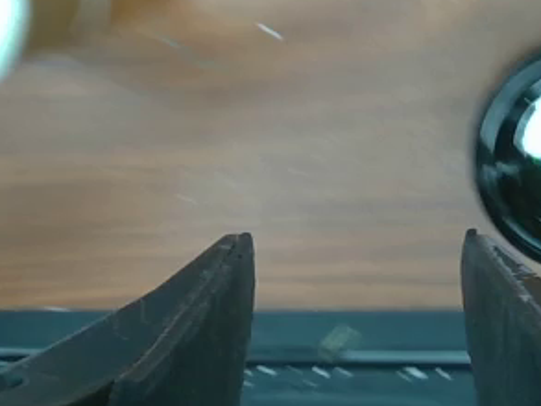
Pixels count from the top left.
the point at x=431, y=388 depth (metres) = 0.417
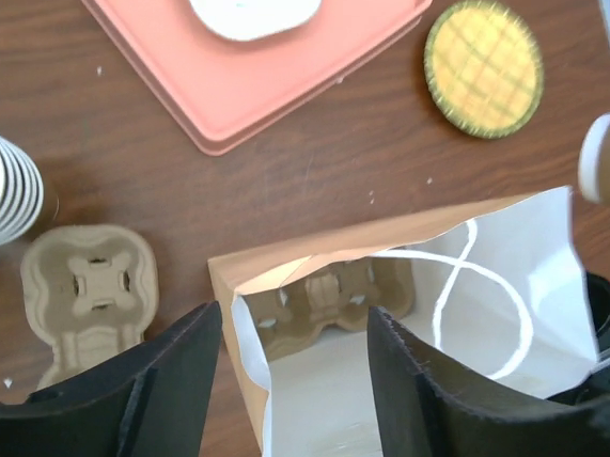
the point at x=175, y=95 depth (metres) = 0.419
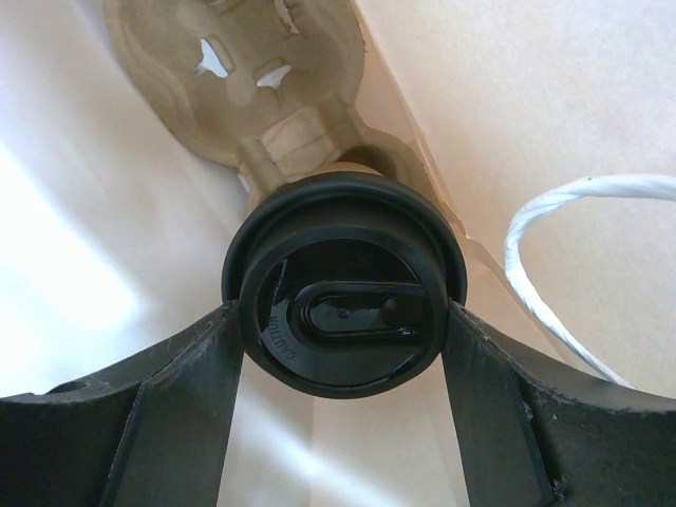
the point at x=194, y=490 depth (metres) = 0.098
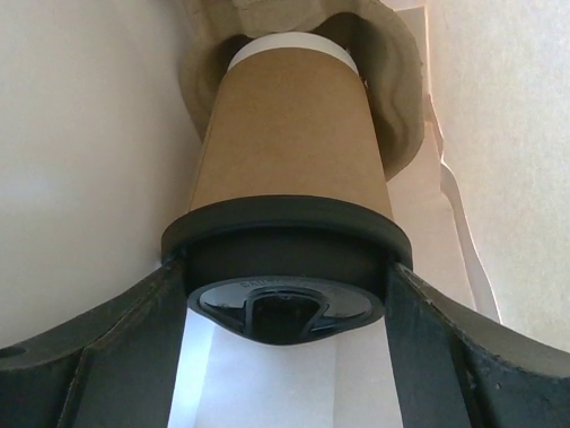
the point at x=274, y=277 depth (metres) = 0.127
